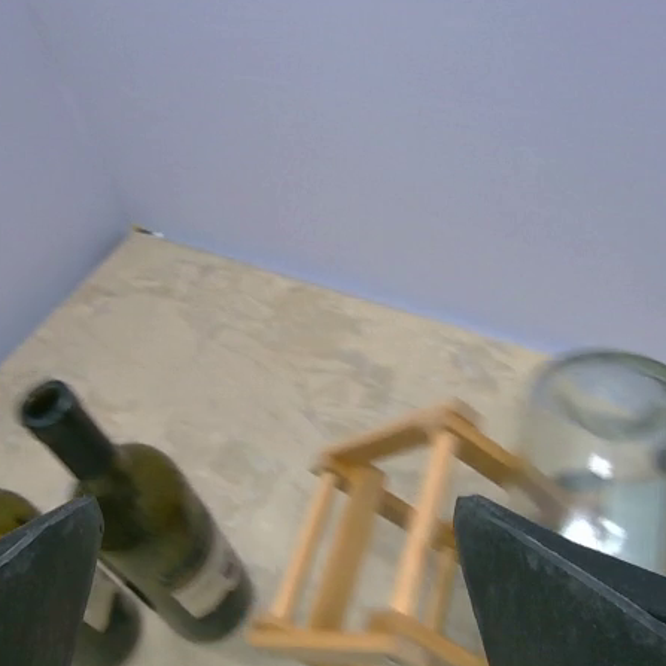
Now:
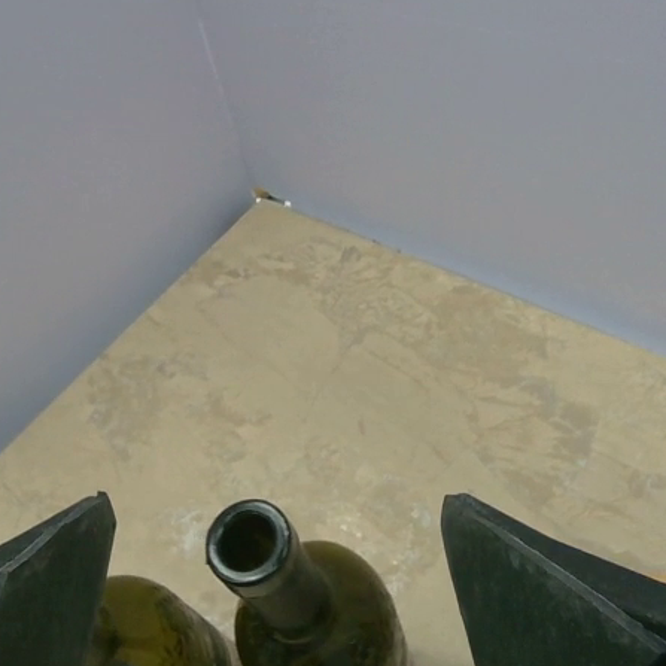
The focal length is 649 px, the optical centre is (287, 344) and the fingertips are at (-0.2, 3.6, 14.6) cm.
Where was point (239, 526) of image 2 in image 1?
[40, 401]
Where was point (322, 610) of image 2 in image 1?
[120, 476]
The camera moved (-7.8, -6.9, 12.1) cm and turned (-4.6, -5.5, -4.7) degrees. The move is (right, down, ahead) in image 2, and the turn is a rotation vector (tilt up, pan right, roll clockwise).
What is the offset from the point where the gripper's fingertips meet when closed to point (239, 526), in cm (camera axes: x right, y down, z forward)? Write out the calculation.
Match in image 1: (40, 401)
Lens distortion: small
Without the rotation = (40, 401) rotated by (4.6, 5.5, 4.7) degrees = (108, 331)
Parallax in y = 331 - 526 = -195 px
Pixels from centre = 331 - 344 = -13 px
Depth = (focal length * move down - pixels from centre * move ahead) / parallax = (649 * (-6.9) - (-13) * 12.1) / (-195) = (-4478.1 - (-157.3)) / (-195) = -4320.8 / (-195) = 22.2 cm
Right of the camera = (x - centre x) * depth / focal length = (239 - 287) * 22.2 / 649 = -1.6 cm
Down from the camera = (y - centre y) * depth / focal length = (526 - 344) * 22.2 / 649 = 6.2 cm
From the fingertips = (right, down, depth) - fingertips = (-1.6, 6.2, 22.2) - (-0.2, 3.6, 14.6) = (-1.4, 2.6, 7.6) cm
Between the fingers? no
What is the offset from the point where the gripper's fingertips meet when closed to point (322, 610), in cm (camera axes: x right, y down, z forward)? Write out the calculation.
Match in image 1: (120, 476)
Lens distortion: small
Without the rotation = (120, 476) rotated by (4.6, 5.5, 4.7) degrees = (179, 409)
Parallax in y = 409 - 610 = -201 px
Pixels from centre = 409 - 344 = 65 px
Depth = (focal length * move down - pixels from centre * move ahead) / parallax = (649 * (-6.9) - 65 * 12.1) / (-201) = (-4478.1 - 786.5) / (-201) = -5264.6 / (-201) = 26.2 cm
Right of the camera = (x - centre x) * depth / focal length = (322 - 287) * 26.2 / 649 = 1.4 cm
Down from the camera = (y - centre y) * depth / focal length = (610 - 344) * 26.2 / 649 = 10.7 cm
From the fingertips = (right, down, depth) - fingertips = (1.4, 10.7, 26.2) - (-0.2, 3.6, 14.6) = (1.6, 7.1, 11.6) cm
Between the fingers? no
